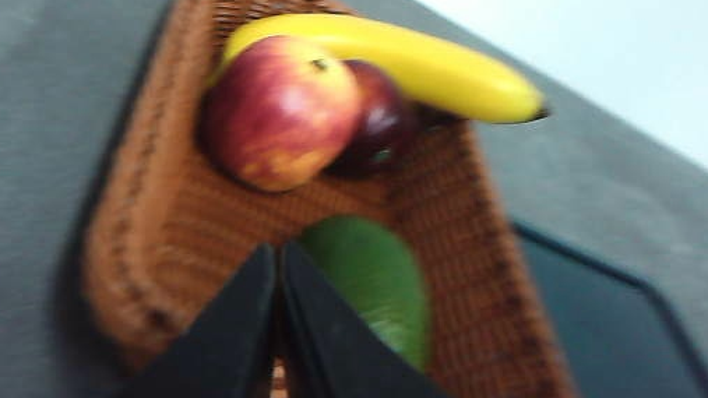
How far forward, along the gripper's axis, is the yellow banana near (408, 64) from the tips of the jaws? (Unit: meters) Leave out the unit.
0.257
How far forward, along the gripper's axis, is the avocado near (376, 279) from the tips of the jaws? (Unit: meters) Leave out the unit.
0.094
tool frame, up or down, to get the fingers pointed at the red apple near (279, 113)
down
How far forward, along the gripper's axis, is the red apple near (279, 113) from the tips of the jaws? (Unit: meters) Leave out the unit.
0.160
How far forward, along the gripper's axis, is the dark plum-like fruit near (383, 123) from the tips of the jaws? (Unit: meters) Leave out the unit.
0.215
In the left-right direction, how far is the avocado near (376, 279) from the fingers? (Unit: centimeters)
3.5 right
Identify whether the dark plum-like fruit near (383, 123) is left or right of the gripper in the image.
right
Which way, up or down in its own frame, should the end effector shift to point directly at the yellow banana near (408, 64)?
down
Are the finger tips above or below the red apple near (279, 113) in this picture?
below
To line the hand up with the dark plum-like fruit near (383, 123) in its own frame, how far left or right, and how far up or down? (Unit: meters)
0.056 right, 0.057 down
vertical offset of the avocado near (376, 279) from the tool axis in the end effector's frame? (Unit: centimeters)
7.1 down
